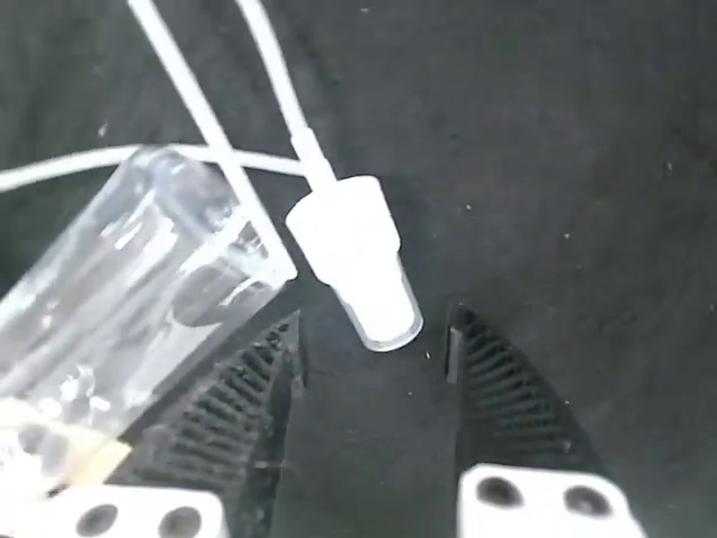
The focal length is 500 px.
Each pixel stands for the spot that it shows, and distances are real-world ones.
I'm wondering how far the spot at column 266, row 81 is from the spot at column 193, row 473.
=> Approx. 3.8 inches.
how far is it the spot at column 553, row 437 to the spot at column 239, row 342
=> Approx. 4.0 inches.
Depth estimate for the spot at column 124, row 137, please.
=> Approx. 5.3 inches.
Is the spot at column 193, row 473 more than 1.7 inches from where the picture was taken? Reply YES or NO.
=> YES.
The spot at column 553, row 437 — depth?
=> Approx. 3.6 inches.
